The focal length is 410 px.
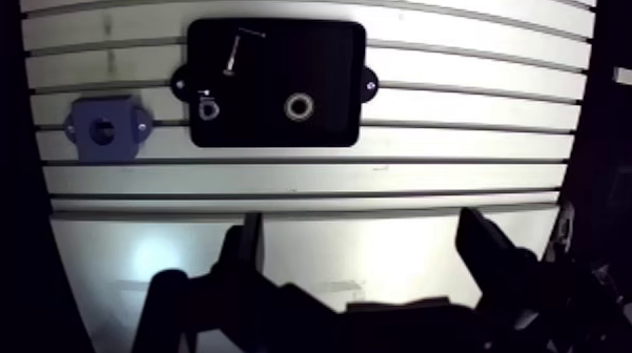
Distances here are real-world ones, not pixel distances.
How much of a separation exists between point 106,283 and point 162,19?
0.39 metres

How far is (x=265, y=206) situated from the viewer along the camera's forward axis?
530 millimetres

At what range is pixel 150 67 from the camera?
43.0cm

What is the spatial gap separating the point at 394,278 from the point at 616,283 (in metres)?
2.50

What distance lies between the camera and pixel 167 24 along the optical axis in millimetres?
413

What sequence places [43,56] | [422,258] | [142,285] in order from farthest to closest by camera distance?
[422,258]
[142,285]
[43,56]

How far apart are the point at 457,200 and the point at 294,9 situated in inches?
13.82

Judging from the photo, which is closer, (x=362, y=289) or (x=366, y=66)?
(x=366, y=66)

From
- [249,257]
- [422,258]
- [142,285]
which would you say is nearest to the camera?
[249,257]

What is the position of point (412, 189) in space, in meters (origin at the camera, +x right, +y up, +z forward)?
(0.134, -0.018, 0.549)

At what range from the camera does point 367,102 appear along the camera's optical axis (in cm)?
47.6

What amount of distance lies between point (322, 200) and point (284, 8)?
25.0 centimetres

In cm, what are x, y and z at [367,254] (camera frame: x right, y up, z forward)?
(7.5, -11.3, 57.2)

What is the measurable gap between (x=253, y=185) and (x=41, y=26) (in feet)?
1.13

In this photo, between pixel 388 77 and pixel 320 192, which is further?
pixel 320 192

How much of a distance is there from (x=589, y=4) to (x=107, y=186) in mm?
742

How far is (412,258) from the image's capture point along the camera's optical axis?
1.932 feet

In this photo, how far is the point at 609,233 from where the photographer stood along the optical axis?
1898mm

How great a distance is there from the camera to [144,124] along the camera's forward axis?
17.75 inches

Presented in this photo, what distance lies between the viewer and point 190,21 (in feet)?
1.36

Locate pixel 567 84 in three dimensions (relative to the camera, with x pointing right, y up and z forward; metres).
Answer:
(0.384, 0.137, 0.515)

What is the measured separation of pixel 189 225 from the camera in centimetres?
51.1

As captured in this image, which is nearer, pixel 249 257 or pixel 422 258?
pixel 249 257
